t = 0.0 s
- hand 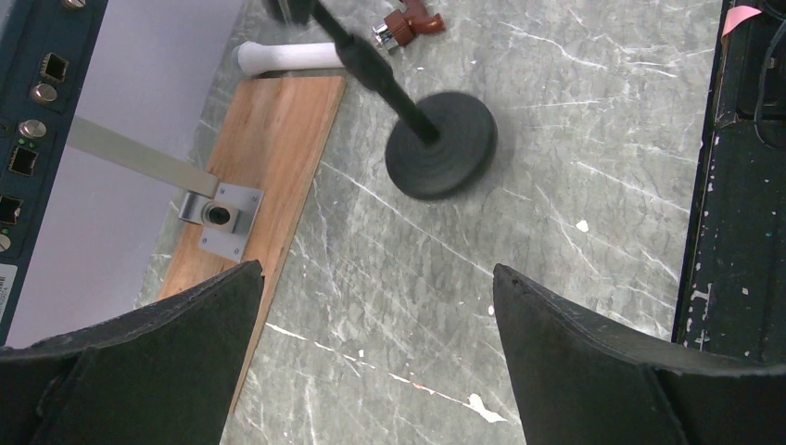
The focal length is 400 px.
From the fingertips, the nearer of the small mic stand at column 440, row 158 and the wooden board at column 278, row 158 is the small mic stand.
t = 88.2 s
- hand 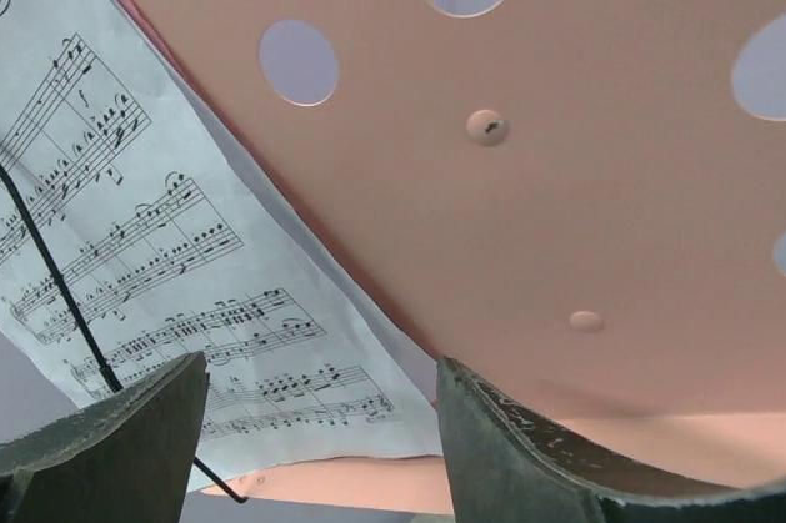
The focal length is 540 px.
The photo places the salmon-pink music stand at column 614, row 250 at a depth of 13 cm.
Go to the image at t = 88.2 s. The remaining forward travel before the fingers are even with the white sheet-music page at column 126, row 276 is 5 cm.
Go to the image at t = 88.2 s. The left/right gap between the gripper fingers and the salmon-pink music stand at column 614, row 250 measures 7 cm to the right.
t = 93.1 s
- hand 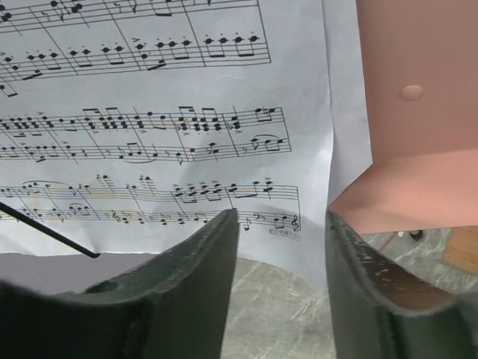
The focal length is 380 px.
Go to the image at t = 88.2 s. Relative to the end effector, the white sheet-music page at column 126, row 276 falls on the left.
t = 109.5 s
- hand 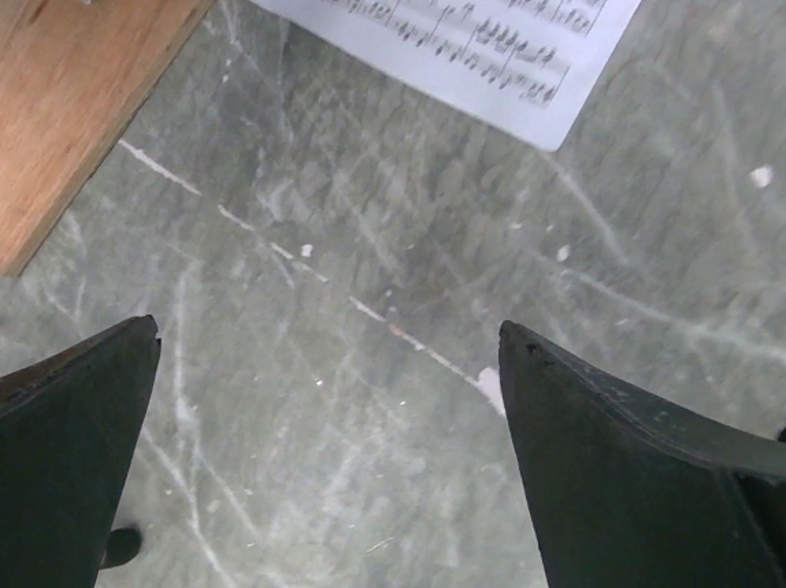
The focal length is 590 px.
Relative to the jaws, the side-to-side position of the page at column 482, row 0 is 8 cm to the right.
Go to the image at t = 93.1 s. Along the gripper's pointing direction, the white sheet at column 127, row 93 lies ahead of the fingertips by 2 cm.
